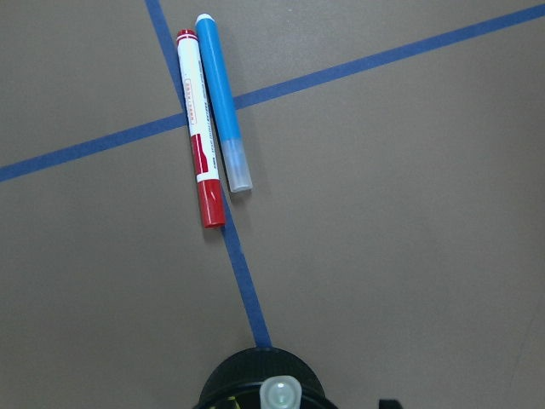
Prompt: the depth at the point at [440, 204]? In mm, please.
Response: 280

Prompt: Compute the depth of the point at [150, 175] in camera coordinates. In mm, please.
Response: 276

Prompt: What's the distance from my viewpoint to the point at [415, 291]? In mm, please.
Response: 268

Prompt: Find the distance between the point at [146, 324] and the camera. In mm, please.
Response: 258

